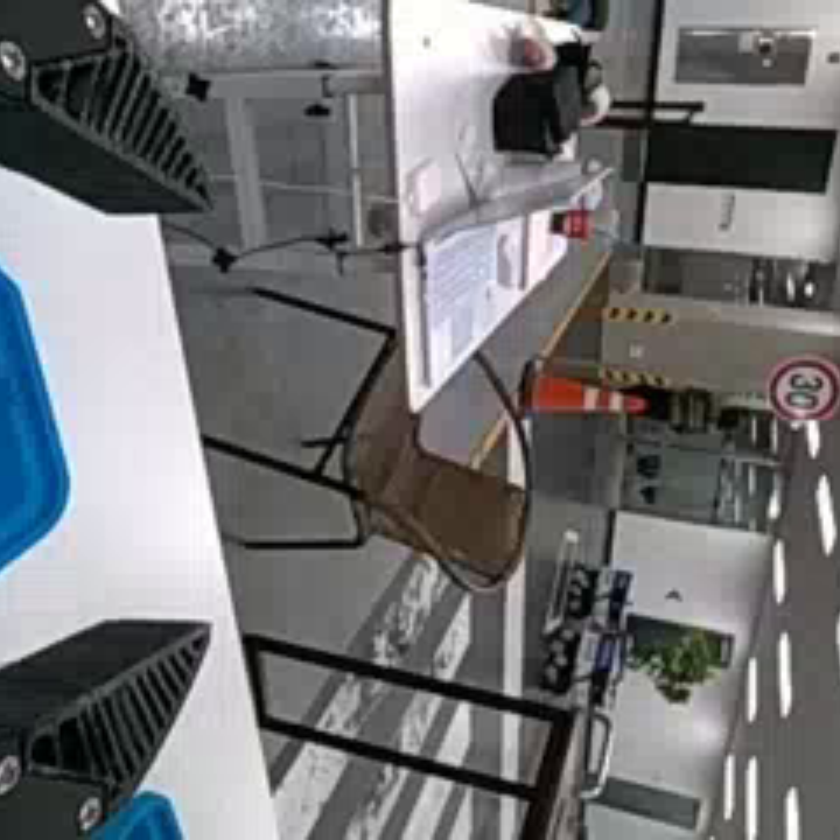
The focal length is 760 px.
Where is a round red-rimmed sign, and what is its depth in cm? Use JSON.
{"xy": [806, 386], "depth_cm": 473.2}
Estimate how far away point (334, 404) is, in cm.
250.4
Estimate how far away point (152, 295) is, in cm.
52.2
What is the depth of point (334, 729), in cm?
284.2
